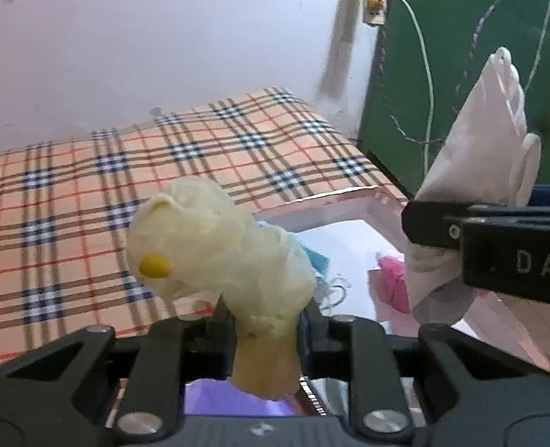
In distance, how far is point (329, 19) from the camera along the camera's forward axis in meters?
1.051

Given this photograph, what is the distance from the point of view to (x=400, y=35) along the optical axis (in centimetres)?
101.9

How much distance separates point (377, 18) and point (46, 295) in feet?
3.225

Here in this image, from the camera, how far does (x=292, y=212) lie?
0.433 metres

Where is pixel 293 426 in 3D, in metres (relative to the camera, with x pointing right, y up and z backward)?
(0.003, -0.033, -0.062)

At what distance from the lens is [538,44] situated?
0.634m

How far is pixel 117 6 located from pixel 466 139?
3.038ft

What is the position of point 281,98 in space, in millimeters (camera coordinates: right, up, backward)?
(12, 209, -677)

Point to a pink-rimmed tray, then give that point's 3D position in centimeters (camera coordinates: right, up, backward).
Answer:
(323,198), at (5.2, 2.6, -45.1)

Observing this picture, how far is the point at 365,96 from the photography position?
4.138ft

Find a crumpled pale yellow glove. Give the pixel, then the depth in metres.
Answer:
[217, 248], 0.107 metres

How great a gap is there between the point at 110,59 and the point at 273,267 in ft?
3.190

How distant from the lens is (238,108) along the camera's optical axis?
65.5 centimetres

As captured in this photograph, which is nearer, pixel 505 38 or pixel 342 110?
pixel 505 38

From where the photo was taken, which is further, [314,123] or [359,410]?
[314,123]

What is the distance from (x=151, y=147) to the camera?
540mm

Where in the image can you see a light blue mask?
(314,259)

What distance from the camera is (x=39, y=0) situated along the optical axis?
2.409ft

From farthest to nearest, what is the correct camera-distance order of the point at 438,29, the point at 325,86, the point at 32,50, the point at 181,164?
the point at 325,86 → the point at 438,29 → the point at 32,50 → the point at 181,164

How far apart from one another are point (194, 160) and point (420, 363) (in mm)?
475
